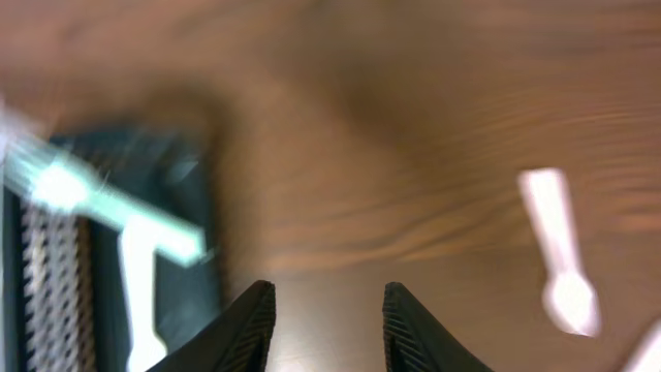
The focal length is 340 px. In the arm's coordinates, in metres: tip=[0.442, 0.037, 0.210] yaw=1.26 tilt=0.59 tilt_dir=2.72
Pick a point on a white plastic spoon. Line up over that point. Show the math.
White plastic spoon: at (570, 298)
Where the gripper would land: (310, 258)
Offset right in the image: about 0.254 m
Offset up in the image: about -0.039 m
Image right, in the arm's axes = (cos(yaw), sin(yaw)) = (cos(1.26), sin(1.26)) = (0.306, 0.952)
Image up, in the arm's axes = (-sin(yaw), cos(yaw)) = (-0.952, 0.306)
Move = offset right * image right + offset up * image up = 0.254 * (0.306, 0.952) + (-0.039) * (-0.952, 0.306) = (0.115, 0.230) m
Target = tip + move = (0.442, 0.037) + (0.115, 0.230) = (0.557, 0.267) m
Length of the move = sqrt(0.115^2 + 0.230^2) = 0.257 m
Lined up to begin with (within 0.02 m)? 0.257 >= 0.02, so no
